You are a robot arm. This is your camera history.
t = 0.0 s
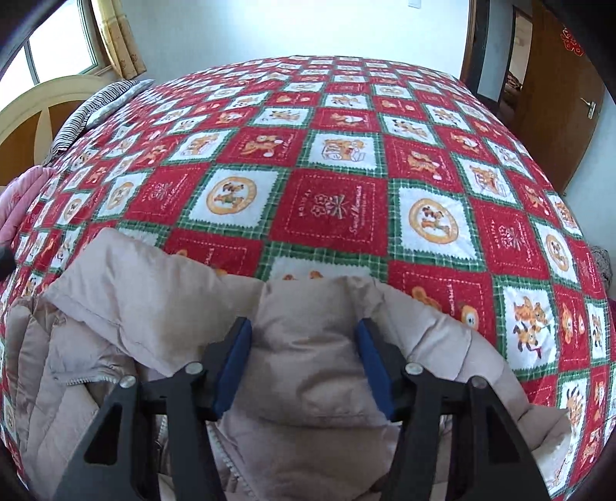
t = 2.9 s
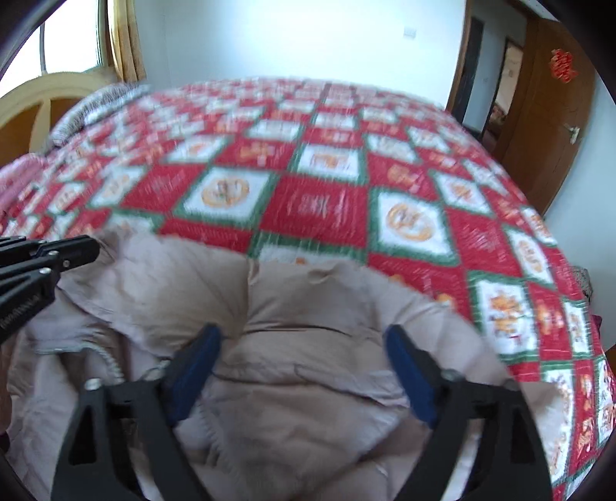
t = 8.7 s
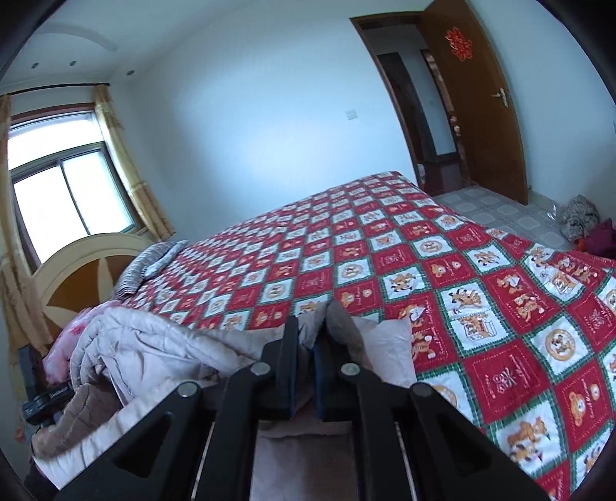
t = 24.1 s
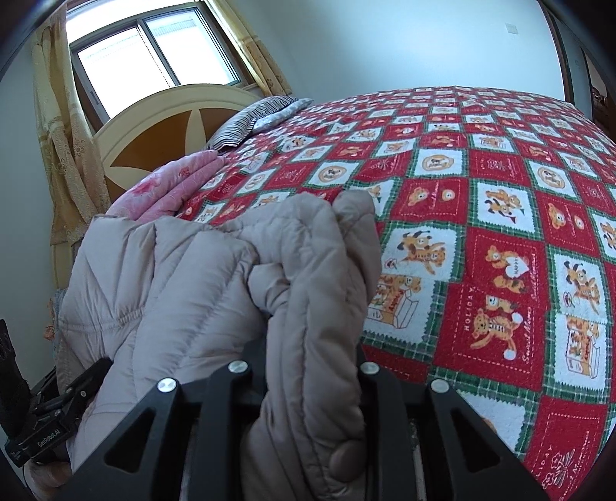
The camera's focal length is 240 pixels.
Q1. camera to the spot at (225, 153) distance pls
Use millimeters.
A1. 1036

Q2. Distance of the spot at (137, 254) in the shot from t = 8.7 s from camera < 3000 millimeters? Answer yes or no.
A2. Yes

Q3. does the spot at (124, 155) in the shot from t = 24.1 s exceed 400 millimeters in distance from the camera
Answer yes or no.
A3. Yes

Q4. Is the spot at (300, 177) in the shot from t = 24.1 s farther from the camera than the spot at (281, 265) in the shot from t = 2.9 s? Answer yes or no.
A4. Yes

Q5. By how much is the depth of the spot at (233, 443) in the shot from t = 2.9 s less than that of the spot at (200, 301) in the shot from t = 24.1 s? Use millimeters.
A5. 51

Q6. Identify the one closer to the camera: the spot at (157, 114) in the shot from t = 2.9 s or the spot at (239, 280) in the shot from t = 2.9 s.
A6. spot at (239, 280) in the shot from t = 2.9 s

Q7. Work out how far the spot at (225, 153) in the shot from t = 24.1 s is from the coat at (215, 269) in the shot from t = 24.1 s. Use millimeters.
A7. 1092

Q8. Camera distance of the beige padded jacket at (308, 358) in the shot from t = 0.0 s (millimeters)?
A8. 101

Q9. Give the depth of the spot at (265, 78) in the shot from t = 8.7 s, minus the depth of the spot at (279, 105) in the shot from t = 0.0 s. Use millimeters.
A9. 1393

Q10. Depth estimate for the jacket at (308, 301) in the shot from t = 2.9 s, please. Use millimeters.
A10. 134

